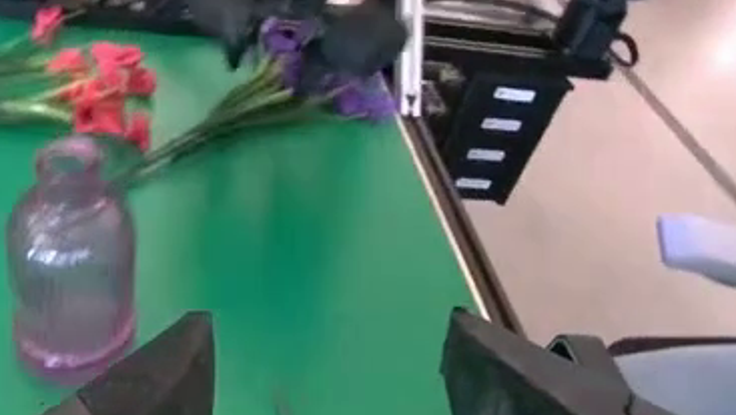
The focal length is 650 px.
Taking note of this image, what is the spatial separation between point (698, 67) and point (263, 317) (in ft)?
10.276

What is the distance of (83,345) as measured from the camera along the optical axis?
0.306 m

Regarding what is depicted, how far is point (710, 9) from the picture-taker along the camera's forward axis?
368.4 cm

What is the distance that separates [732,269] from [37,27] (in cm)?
73.5

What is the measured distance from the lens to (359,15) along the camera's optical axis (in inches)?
17.06

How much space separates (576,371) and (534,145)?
0.746 meters

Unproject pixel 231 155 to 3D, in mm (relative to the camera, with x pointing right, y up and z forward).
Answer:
(-107, 41, 500)

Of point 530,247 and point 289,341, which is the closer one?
point 289,341

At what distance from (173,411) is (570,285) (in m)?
1.783

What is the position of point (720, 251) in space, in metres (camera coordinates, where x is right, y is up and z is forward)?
(0.371, -0.048, 0.746)

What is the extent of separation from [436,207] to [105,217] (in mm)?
295

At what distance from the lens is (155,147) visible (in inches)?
18.95

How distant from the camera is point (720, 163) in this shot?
2457 millimetres

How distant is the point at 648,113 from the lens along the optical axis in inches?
103.35

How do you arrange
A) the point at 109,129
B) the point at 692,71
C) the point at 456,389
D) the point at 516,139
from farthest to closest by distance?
the point at 692,71 → the point at 516,139 → the point at 109,129 → the point at 456,389

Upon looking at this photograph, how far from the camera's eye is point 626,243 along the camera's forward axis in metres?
1.966

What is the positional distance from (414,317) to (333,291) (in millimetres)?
54

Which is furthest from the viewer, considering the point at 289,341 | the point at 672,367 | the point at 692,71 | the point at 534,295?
the point at 692,71

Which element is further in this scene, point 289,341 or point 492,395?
point 289,341

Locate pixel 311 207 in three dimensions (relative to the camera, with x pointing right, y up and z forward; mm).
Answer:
(-43, 0, 481)

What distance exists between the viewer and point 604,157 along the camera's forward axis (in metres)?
2.296

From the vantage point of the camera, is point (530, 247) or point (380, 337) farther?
point (530, 247)

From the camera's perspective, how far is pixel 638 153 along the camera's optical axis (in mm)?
2380
